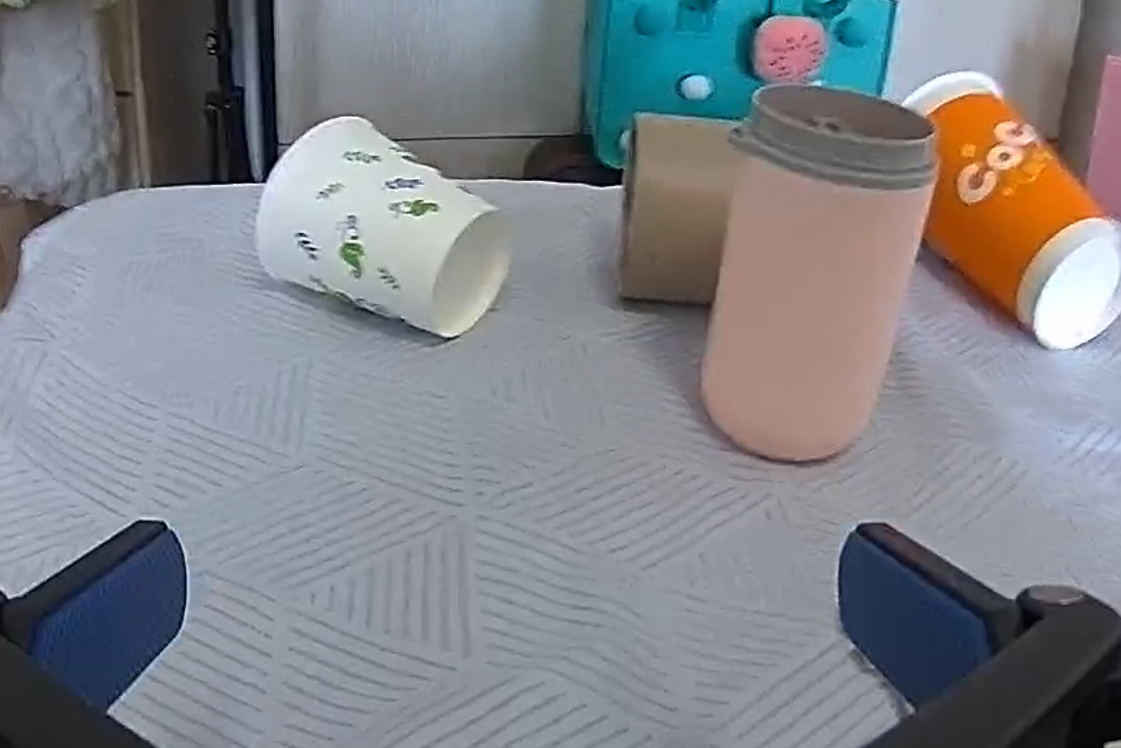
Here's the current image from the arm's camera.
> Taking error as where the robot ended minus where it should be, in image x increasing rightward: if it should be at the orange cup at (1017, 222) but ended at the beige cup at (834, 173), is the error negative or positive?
negative
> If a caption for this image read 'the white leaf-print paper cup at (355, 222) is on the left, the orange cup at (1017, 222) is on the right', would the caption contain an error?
no
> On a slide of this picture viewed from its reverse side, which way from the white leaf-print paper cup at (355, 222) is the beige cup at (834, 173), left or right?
left
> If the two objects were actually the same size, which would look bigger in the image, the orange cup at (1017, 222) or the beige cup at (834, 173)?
the beige cup
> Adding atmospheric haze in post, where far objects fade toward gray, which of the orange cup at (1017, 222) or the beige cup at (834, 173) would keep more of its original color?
the beige cup
